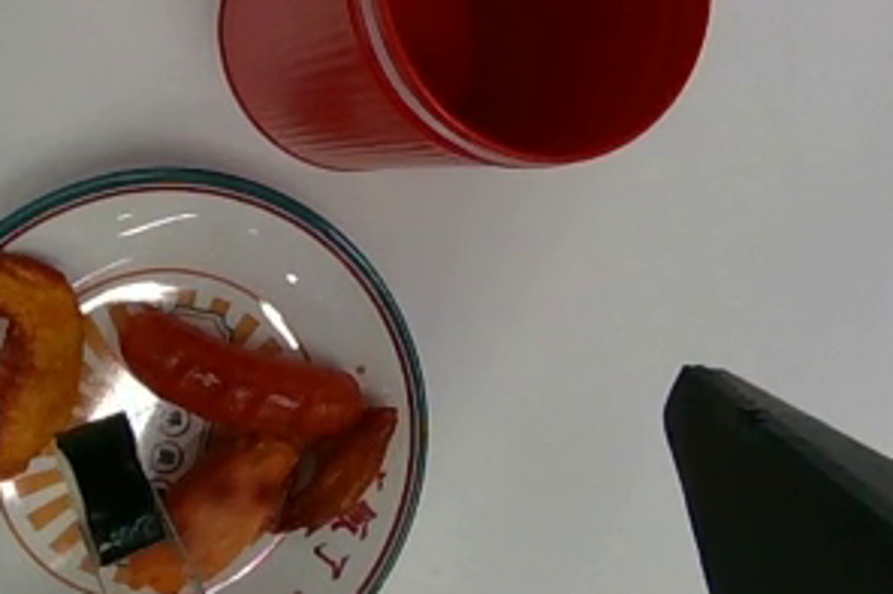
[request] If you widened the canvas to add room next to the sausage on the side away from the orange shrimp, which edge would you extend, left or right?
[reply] Right.
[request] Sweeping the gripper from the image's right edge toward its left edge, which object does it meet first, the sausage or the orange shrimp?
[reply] The sausage.
